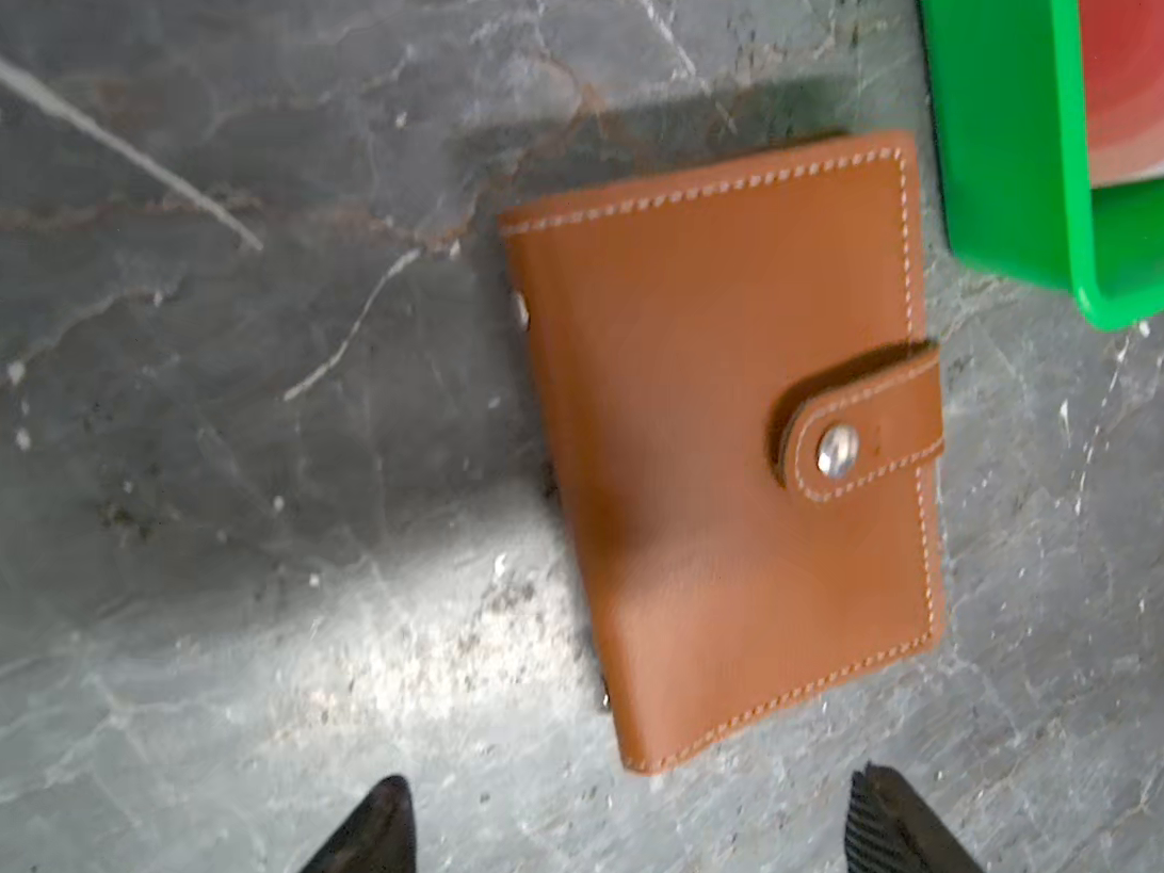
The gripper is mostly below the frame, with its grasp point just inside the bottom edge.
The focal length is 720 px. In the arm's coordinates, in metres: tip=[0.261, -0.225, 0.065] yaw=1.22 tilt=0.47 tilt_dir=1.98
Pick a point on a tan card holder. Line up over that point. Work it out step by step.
Tan card holder: pixel (725, 449)
Spot straight below the gripper: (540, 637)
Error right in the image ≈ 0.030 m
Error up in the image ≈ 0.039 m
Image right, in the arm's axes = (cos(yaw), sin(yaw)) = (cos(1.22), sin(1.22)) = (0.344, 0.939)
Image up, in the arm's axes = (-sin(yaw), cos(yaw)) = (-0.939, 0.344)
Move = error right × image right + error up × image up = 0.030 × (0.344, 0.939) + 0.039 × (-0.939, 0.344) = (-0.026, 0.042) m
Goal = tip + move = (0.261, -0.225) + (-0.026, 0.042) = (0.235, -0.183) m
Length of the move = √((-0.026)² + 0.042²) = 0.049 m
Lined up before the move (within 0.02 m)? 0.049 ≥ 0.02, so no
